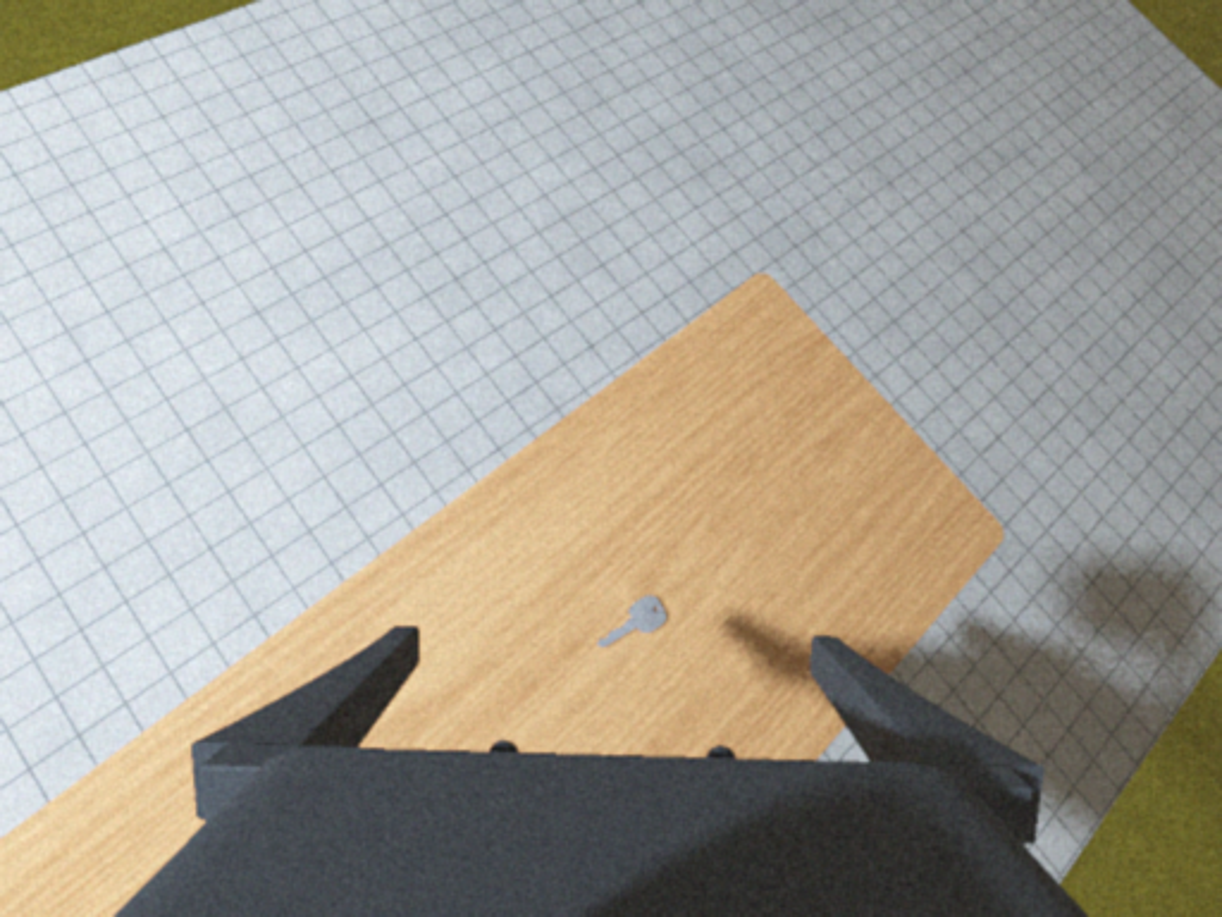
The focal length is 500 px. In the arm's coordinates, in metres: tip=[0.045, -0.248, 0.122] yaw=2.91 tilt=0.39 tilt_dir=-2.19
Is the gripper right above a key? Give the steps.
Key: pixel (638, 619)
Where the gripper would land: (572, 612)
Gap right in the image: about 0.040 m
Gap up in the image: about -0.004 m
Image right, in the arm's axes = (cos(yaw), sin(yaw)) = (cos(2.91), sin(2.91)) = (-0.973, 0.230)
Image up, in the arm's axes = (-sin(yaw), cos(yaw)) = (-0.230, -0.973)
Move = gap right * image right + gap up * image up = 0.040 * (-0.973, 0.230) + (-0.004) * (-0.230, -0.973) = (-0.038, 0.013) m
Target = tip + move = (0.045, -0.248) + (-0.038, 0.013) = (0.007, -0.235) m
Distance to move = sqrt((-0.038)^2 + 0.013^2) = 0.040 m
Lined up (within 0.02 m)? 0.040 >= 0.02, so no
